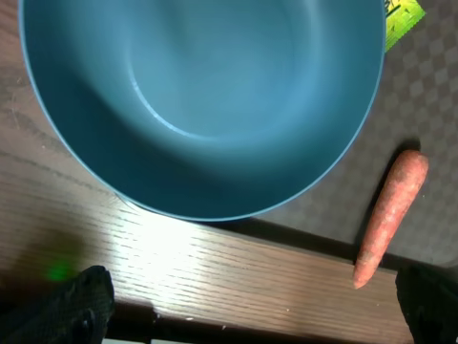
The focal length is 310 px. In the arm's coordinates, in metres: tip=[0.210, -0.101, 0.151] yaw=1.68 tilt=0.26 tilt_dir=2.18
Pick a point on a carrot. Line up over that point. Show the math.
Carrot: at (405, 177)
Going straight down, the gripper lands at: (206, 154)
Gap right in the image ≈ 0.165 m
Gap up in the image ≈ -0.025 m
Image right, in the arm's axes = (cos(yaw), sin(yaw)) = (cos(1.68), sin(1.68)) = (-0.109, 0.994)
Image up, in the arm's axes = (-sin(yaw), cos(yaw)) = (-0.994, -0.109)
Move = gap right · image right + gap up · image up = 0.165 · (-0.109, 0.994) + (-0.025) · (-0.994, -0.109) = (0.007, 0.167) m
New position = tip + move = (0.210, -0.101) + (0.007, 0.167) = (0.217, 0.066) m
Length of the move = √(0.007² + 0.167²) = 0.167 m
Lined up already (within 0.02 m)? 0.167 ≥ 0.02, so no
